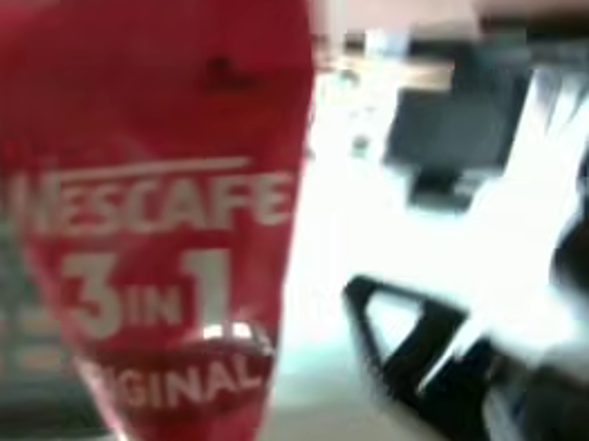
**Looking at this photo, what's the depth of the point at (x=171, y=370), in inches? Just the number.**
2.8

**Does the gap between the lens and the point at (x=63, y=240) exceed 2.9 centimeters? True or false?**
true

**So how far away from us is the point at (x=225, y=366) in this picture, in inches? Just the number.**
2.8

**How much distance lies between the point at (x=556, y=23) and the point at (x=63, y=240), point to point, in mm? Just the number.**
451

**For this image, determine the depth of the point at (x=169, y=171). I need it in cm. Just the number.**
7.1

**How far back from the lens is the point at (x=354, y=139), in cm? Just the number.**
241.1

